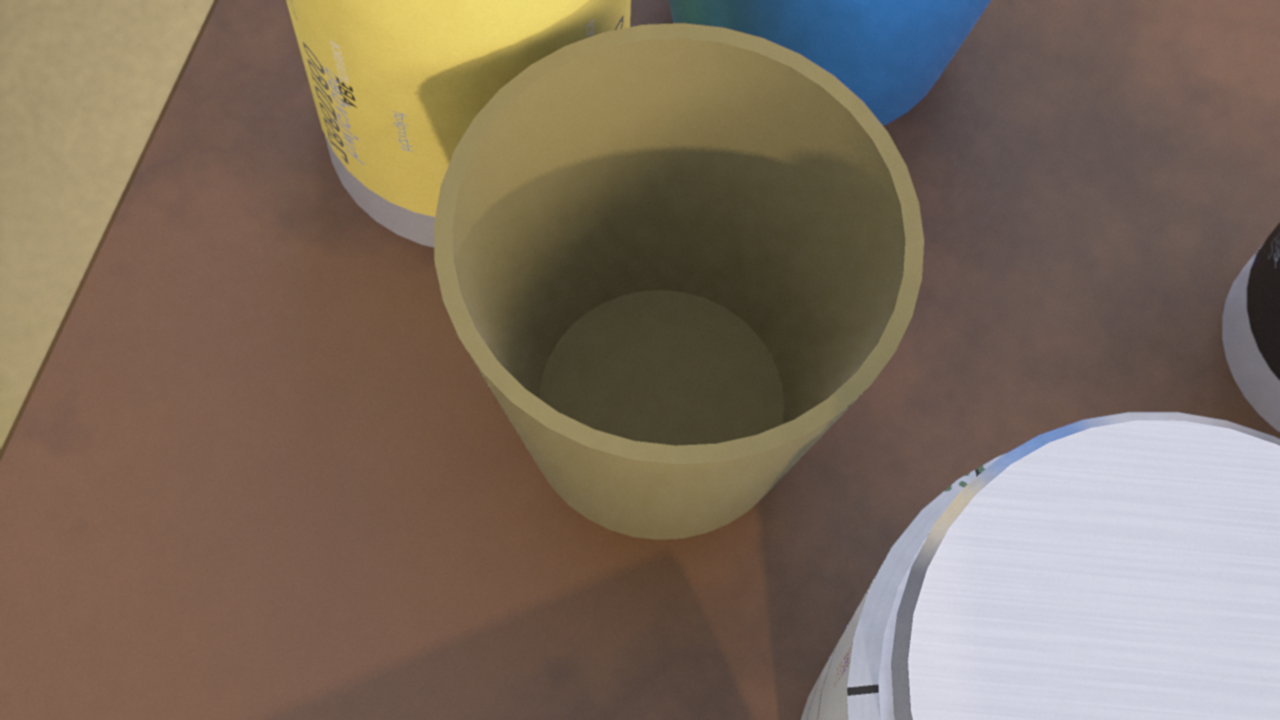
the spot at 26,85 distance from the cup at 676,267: 113.1 cm
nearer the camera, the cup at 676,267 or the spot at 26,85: the cup at 676,267
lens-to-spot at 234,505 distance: 34.9 cm
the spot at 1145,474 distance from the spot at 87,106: 123.4 cm
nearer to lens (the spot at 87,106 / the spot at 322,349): the spot at 322,349
